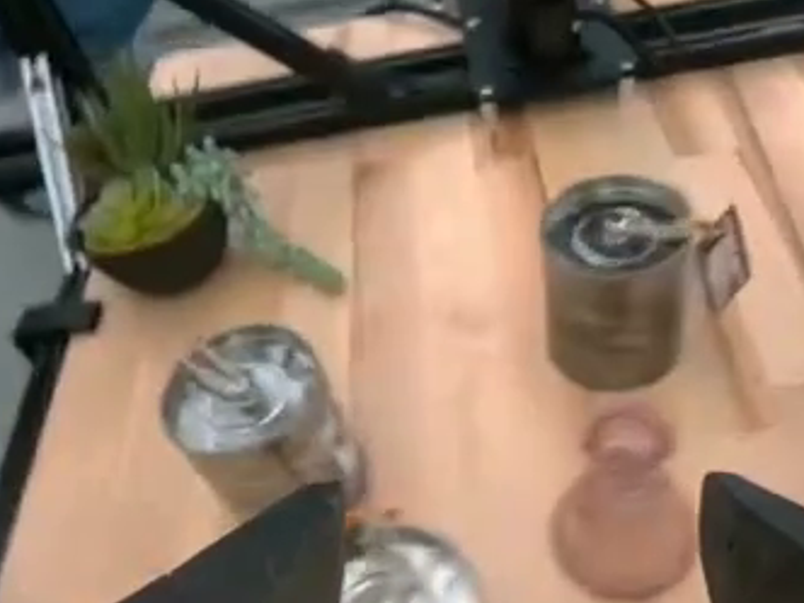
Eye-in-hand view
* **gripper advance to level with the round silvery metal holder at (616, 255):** 279mm
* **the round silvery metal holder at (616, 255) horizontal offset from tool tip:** Right 66mm
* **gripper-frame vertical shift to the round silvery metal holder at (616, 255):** Down 25mm
